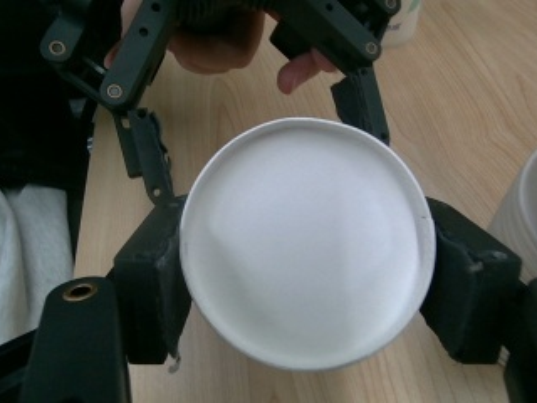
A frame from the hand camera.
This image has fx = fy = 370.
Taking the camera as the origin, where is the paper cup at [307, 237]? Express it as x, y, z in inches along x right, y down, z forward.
[0.3, 0.3, 3.2]
